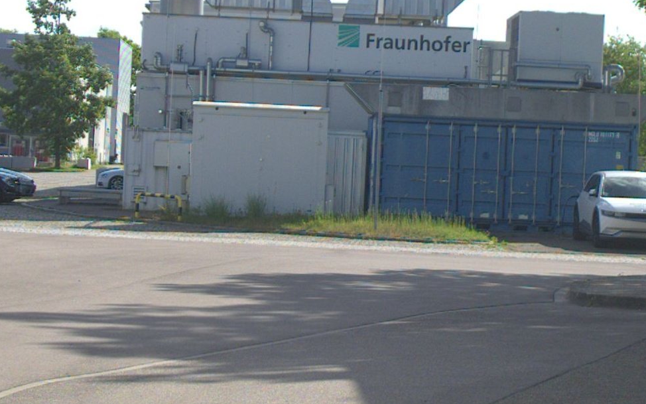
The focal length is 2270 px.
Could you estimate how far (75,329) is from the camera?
19.6 metres

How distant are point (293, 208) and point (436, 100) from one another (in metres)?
4.21

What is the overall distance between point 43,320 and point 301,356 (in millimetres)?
3035

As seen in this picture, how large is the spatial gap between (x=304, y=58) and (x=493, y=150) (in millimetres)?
8027

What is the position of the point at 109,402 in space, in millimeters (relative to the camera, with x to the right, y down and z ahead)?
(-1351, 1262, 14383)

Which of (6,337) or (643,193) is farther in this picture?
(643,193)

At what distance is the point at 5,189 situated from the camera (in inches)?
2383

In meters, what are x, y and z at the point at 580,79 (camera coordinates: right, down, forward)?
(6.55, -3.12, 58.15)

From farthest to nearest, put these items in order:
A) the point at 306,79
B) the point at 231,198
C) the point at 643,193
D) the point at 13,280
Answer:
the point at 306,79 → the point at 231,198 → the point at 643,193 → the point at 13,280

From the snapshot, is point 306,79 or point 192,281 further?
point 306,79

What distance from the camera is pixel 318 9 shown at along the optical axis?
64.7 metres

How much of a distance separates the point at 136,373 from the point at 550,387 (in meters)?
3.10

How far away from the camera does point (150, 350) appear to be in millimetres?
18247

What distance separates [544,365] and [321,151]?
34480 mm

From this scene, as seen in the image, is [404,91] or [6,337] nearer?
[6,337]

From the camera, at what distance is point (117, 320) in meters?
20.6

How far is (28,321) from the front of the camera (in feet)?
65.6

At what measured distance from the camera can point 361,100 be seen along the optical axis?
5834 centimetres

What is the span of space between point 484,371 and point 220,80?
137ft

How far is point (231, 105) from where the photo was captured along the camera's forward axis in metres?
51.8

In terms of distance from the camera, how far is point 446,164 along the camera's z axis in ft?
172

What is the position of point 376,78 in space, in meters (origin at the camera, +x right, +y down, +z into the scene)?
(1.39, -3.16, 58.74)

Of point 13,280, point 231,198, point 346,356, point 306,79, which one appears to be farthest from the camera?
point 306,79
